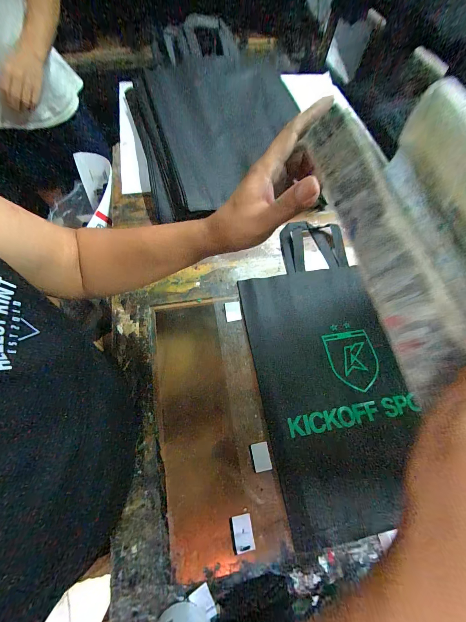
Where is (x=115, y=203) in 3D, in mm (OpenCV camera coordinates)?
(-276, -252, 571)

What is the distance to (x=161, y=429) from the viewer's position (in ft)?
1.307

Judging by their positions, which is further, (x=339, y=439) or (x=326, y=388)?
(x=326, y=388)

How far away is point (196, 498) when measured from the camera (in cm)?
36.9

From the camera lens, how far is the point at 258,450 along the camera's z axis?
0.393 m

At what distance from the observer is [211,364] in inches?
17.43

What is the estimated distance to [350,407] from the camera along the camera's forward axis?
42.1 centimetres

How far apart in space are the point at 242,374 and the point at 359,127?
0.380 m

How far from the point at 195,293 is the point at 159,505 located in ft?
1.156

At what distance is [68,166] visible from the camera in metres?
0.629

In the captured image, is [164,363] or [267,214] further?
[164,363]

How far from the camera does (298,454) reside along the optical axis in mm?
390

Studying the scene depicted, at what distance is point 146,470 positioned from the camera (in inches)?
14.70

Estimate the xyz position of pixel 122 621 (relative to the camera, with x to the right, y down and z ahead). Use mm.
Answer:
(-142, 396, 310)

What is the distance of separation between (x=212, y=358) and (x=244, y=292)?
152 millimetres

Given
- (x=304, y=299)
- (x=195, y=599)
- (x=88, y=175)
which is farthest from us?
(x=88, y=175)

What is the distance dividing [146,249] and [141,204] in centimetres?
34.3

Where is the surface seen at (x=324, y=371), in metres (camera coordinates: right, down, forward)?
(0.170, 0.112, 0.448)

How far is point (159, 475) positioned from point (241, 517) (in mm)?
137

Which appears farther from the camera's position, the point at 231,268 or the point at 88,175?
the point at 88,175

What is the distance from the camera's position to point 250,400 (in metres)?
0.423

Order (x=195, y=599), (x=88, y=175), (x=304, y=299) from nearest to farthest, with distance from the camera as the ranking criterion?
(x=195, y=599)
(x=304, y=299)
(x=88, y=175)

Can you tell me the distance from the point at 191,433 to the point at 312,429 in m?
0.200
